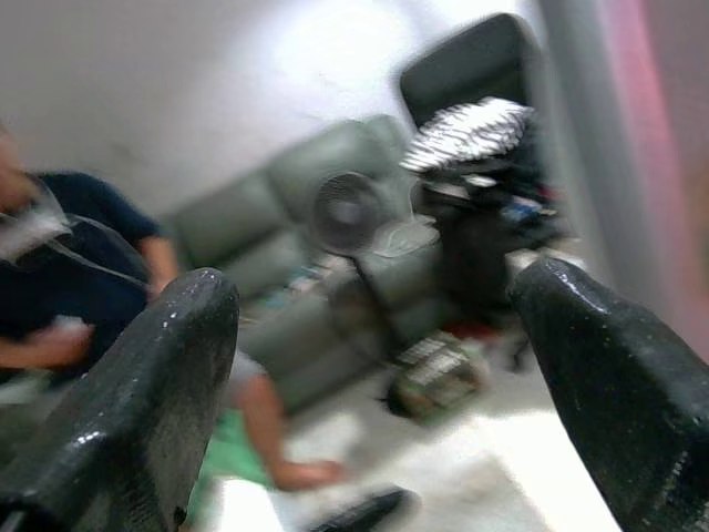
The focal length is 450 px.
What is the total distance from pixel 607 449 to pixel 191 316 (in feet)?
0.239

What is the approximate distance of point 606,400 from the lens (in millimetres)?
71

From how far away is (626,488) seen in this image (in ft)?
0.224

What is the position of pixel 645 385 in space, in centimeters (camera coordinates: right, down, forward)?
(4.2, 1.8, 6.2)

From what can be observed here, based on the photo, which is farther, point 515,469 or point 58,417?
point 515,469

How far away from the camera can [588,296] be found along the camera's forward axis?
3.04 inches

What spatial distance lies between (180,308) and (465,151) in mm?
1175

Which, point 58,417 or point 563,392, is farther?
point 563,392

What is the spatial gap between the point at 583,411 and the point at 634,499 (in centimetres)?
1.5

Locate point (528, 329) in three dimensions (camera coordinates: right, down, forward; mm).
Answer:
(39, 15, 97)

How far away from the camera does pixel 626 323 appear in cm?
6.9

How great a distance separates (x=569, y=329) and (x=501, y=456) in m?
1.097

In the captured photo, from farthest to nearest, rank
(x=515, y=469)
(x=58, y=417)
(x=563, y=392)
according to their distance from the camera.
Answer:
1. (x=515, y=469)
2. (x=563, y=392)
3. (x=58, y=417)

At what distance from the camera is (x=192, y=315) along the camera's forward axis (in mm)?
77

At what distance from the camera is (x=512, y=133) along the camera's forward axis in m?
1.151

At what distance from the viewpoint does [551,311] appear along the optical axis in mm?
86

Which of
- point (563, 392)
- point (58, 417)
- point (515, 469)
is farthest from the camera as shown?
point (515, 469)

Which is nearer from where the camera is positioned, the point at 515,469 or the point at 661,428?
the point at 661,428

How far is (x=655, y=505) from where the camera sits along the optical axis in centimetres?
6.3

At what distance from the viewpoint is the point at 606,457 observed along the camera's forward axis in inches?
2.85

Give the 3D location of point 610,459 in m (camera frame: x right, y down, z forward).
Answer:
(0.042, 0.032, 0.071)

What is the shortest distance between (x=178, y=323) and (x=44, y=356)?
3.345 ft
